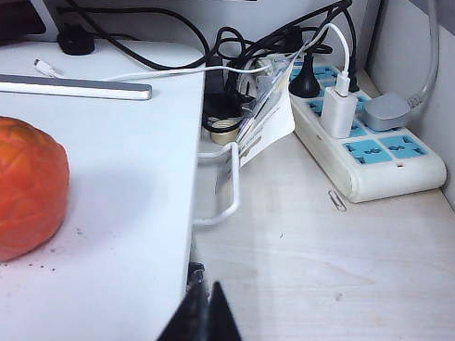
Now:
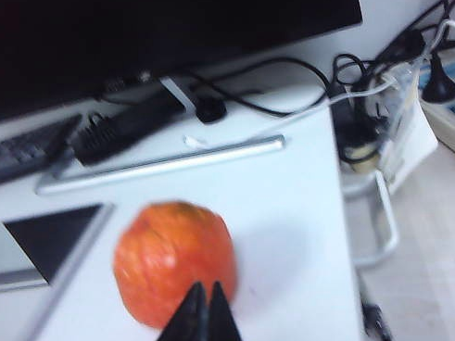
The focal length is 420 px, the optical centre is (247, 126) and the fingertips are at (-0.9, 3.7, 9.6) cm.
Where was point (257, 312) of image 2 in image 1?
[79, 253]
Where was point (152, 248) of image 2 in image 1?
out of view
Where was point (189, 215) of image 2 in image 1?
[25, 136]
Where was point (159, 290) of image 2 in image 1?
out of view
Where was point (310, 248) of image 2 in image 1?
[154, 200]
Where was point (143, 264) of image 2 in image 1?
out of view
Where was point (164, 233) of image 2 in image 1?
out of view
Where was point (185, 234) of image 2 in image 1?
[16, 155]
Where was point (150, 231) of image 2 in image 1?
out of view
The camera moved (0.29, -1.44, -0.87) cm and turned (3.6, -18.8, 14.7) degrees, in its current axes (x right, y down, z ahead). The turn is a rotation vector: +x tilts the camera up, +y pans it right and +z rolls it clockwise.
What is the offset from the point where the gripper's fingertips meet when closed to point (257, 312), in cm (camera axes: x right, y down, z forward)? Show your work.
Same point in image 1: (79, 253)
Lens distortion: small
Without the rotation = (79, 253) rotated by (-3.6, 18.8, -14.7) degrees = (260, 294)
Disparity in y = 294 − 312 = -18 px
Pixels from centre = 294 − 126 = 168 px
Depth = (focal length × move down − pixels from centre × move ahead) ÷ disparity = (420 × (-1.44) − 168 × (-0.87)) ÷ (-18) = (-604.8 − (-146.16)) ÷ (-18) = -458.64 ÷ (-18) = 25.5 cm
Right of the camera = (x − centre x) × depth ÷ focal length = (257 − 247) × 25.5 ÷ 420 = 0.6 cm
Down from the camera = (y − centre y) × depth ÷ focal length = (312 − 126) × 25.5 ÷ 420 = 11.3 cm
From the fingertips = (right, down, depth) − fingertips = (0.6, 11.3, 25.5) − (-0.9, 3.7, 9.6) = (1.5, 7.6, 15.9) cm
Between the fingers? no
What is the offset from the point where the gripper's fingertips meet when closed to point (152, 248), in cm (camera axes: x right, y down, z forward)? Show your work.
Same point in image 1: out of view, so can't triangulate
Estimated depth ≈ 23.5 cm
Right of the camera = (x − centre x) × depth ÷ focal length = (152 − 247) × 23.5 ÷ 420 = -5.3 cm
Down from the camera = (y − centre y) × depth ÷ focal length = (248 − 126) × 23.5 ÷ 420 = 6.8 cm
From the fingertips = (right, down, depth) − fingertips = (-5.3, 6.8, 23.5) − (-0.9, 3.7, 9.6) = (-4.4, 3.1, 13.9) cm
Between the fingers? no
